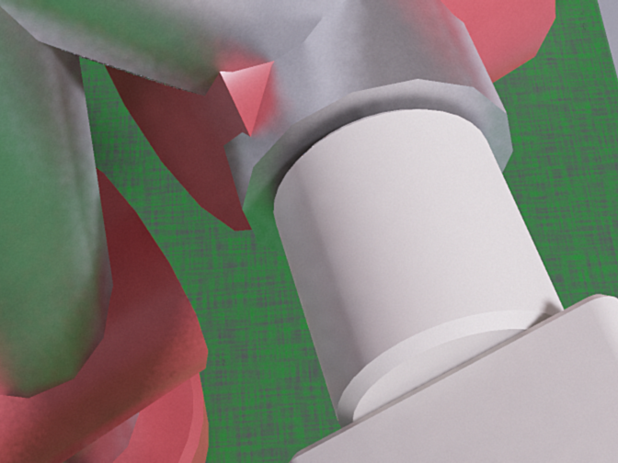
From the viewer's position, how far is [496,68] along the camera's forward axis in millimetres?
383

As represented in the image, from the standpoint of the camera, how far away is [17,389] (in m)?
0.44

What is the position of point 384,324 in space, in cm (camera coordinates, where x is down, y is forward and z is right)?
(2.1, 28.8, 1.7)

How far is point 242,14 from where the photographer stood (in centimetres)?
30.4

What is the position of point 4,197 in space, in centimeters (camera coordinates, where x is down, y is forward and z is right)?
(-0.9, 32.6, -7.7)

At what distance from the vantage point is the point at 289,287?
0.61m

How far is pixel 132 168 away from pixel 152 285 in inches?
8.12

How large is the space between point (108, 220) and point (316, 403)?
0.542ft

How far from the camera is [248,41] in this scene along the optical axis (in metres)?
0.32

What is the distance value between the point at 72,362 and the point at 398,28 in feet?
0.59

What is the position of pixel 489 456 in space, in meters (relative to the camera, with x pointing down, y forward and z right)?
(0.049, 0.278, 0.039)

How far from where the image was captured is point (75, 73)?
0.33 m

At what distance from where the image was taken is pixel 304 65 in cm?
32.4

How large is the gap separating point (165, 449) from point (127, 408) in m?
0.06

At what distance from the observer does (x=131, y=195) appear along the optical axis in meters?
0.65

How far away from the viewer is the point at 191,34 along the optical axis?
0.30m
